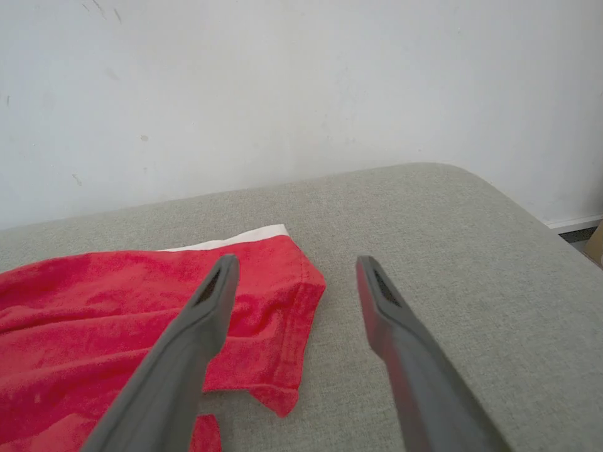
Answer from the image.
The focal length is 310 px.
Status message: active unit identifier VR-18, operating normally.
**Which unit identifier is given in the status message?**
The unit identifier given in the status message is VR-18.

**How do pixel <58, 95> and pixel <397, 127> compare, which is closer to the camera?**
pixel <58, 95>

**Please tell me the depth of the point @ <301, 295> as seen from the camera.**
7.9 inches

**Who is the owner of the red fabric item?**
The owner of the red fabric item cannot be determined from the photo.

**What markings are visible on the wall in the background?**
The wall bears a few small scuffs or scratches.

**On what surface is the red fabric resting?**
A grey, speckled tabletop

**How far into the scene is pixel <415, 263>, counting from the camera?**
9.9 inches

